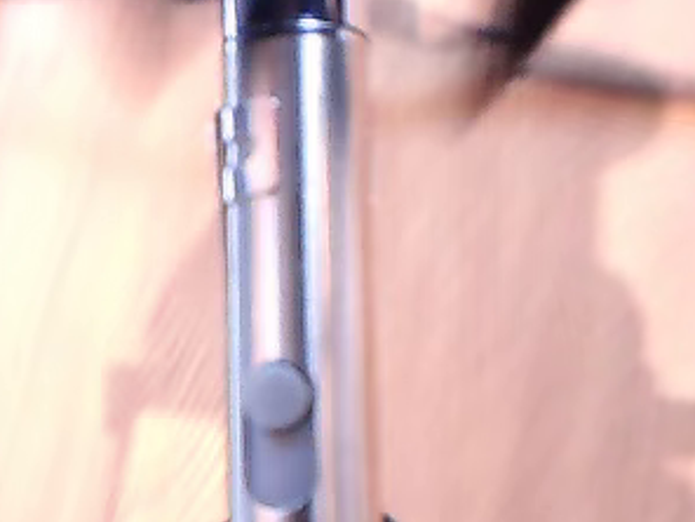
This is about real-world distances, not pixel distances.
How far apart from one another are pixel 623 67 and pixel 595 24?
0.013m

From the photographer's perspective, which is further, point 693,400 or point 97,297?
point 97,297

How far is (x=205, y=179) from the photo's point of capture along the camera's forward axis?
1.029ft

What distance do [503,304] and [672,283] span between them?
4.1 centimetres

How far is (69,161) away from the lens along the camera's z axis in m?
0.332

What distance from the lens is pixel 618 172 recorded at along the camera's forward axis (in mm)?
272

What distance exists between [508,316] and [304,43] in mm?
179

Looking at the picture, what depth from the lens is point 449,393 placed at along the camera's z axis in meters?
0.280

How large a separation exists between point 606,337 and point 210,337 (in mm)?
111

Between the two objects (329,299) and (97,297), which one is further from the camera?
(97,297)

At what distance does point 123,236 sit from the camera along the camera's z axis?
32.2cm

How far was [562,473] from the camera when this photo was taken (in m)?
0.267

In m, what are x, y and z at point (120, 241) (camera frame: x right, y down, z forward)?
(-0.069, -0.006, 0.321)

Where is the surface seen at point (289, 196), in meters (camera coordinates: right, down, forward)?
(-0.006, -0.006, 0.105)

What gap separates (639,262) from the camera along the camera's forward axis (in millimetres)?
267

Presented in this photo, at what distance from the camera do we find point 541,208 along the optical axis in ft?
0.910

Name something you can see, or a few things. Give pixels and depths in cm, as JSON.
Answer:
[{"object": "silver barrel", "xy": [294, 212], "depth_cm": 10.5}]
